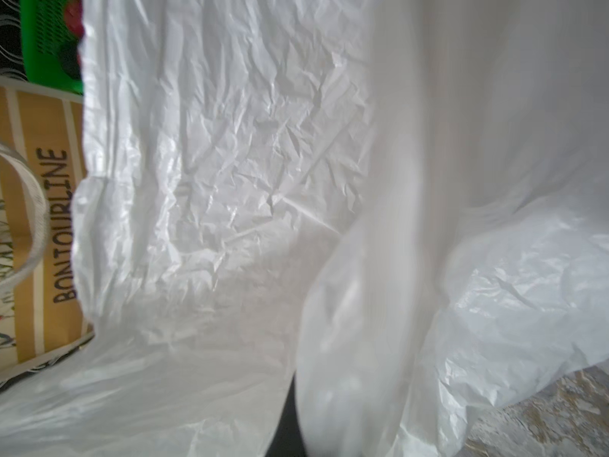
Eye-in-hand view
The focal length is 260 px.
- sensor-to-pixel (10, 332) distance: 34.7 centimeters.
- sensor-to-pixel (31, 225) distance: 35.5 centimeters.
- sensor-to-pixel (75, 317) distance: 40.6 centimeters.
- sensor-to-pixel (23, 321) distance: 35.5 centimeters.
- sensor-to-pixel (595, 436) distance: 21.3 centimeters.
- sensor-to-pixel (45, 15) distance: 46.2 centimeters.
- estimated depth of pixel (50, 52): 47.2 centimeters.
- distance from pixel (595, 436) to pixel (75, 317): 62.9 centimeters.
